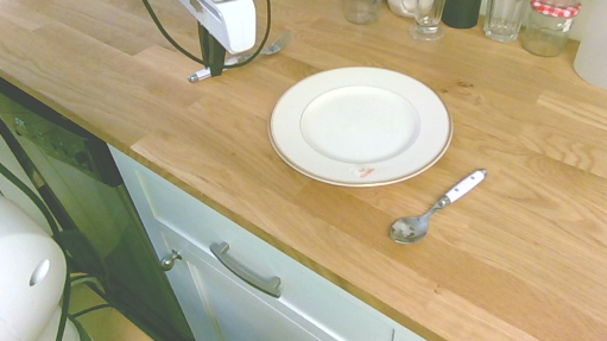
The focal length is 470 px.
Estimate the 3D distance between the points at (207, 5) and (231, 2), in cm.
6.5
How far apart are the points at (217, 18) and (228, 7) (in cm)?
4.1
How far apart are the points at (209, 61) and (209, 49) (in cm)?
2.5
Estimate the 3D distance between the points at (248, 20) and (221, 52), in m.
0.13
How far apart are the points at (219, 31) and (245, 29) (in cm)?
4.5
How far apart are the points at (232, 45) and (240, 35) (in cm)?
1.8
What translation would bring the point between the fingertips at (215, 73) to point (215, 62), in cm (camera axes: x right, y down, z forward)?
0.8, -1.5, -3.0
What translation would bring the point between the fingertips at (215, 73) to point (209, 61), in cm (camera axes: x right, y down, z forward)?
-0.1, -1.7, -3.1
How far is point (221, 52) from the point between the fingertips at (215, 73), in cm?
5.1
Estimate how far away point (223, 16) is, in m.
0.61
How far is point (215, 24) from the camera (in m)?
0.66
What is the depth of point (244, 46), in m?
0.65
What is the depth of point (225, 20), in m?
0.61
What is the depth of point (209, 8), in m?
0.66
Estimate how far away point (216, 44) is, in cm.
71.7
